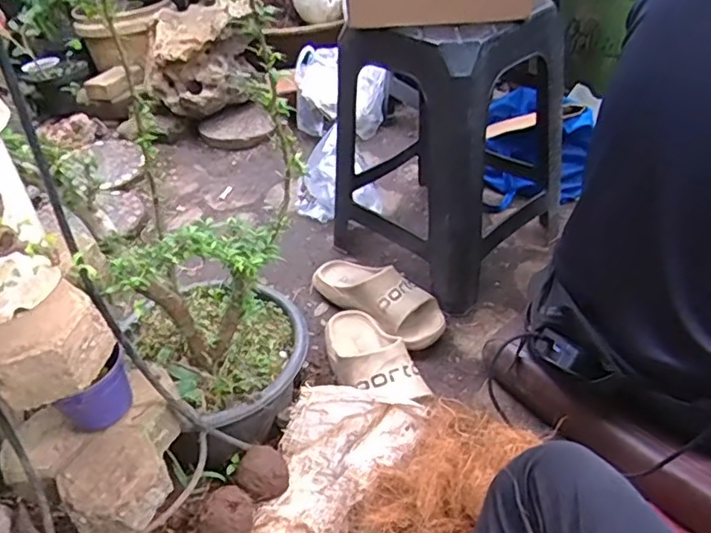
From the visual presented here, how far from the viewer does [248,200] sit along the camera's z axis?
1.46 meters

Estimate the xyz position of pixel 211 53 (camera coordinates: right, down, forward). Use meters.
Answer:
(-0.405, -0.596, 1.706)

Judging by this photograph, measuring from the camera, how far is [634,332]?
2.236 ft

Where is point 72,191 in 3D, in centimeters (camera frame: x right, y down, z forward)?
(-32.5, -8.6, 69.2)

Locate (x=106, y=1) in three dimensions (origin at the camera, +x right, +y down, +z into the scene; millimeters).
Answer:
(-839, -889, 2061)

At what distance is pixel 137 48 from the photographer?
2001mm

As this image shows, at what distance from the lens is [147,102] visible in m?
1.76

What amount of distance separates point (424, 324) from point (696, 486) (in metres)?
0.47

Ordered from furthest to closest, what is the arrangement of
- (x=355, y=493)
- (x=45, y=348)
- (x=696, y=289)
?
(x=355, y=493), (x=696, y=289), (x=45, y=348)

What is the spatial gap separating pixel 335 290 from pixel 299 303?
0.08 metres

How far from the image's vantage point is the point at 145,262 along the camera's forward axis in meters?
0.59

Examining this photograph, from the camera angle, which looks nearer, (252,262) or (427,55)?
(252,262)

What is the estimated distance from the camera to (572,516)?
0.51 m

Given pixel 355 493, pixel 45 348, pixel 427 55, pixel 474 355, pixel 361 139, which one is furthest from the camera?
pixel 361 139

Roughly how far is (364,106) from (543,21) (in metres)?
0.75

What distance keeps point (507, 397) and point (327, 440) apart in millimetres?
279

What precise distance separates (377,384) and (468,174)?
0.39 metres

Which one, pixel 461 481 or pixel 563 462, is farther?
pixel 461 481

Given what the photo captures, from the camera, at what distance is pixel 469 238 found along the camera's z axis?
3.399ft

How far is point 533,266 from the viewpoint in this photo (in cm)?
113.3

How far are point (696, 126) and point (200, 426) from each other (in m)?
0.70

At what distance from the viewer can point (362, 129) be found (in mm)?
1648
